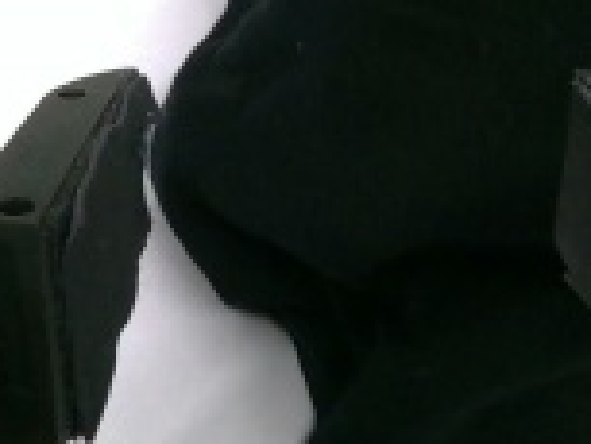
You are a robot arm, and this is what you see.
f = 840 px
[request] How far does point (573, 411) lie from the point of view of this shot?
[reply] approx. 17.1 centimeters
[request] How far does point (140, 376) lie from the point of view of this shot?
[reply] approx. 17.7 centimeters
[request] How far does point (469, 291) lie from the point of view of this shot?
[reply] approx. 16.2 centimeters
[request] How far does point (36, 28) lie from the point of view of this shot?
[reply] approx. 21.2 centimeters
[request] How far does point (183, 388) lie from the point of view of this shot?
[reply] approx. 17.7 centimeters
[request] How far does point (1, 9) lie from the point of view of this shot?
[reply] approx. 21.3 centimeters
